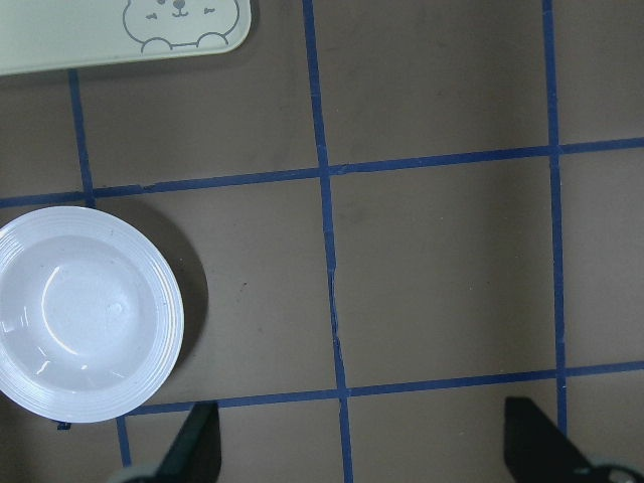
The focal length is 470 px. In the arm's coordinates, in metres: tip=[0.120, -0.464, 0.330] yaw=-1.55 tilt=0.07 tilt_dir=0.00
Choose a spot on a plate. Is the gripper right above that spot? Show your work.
Plate: pixel (85, 313)
Spot straight below the gripper: (336, 281)
Offset right in the picture ≈ -0.266 m
Offset up in the picture ≈ -0.027 m
Picture right, in the arm's axes = (cos(yaw), sin(yaw)) = (cos(-1.55), sin(-1.55)) = (0.021, -1.000)
Picture up, in the arm's axes = (-sin(yaw), cos(yaw)) = (1.000, 0.021)
Move = offset right × picture right + offset up × picture up = -0.266 × (0.021, -1.000) + (-0.027) × (1.000, 0.021) = (-0.033, 0.265) m
Target = tip + move = (0.120, -0.464) + (-0.033, 0.265) = (0.087, -0.199) m
Distance to move = √((-0.033)² + 0.265²) = 0.267 m
Lined up (within 0.02 m)? 0.267 ≥ 0.02, so no
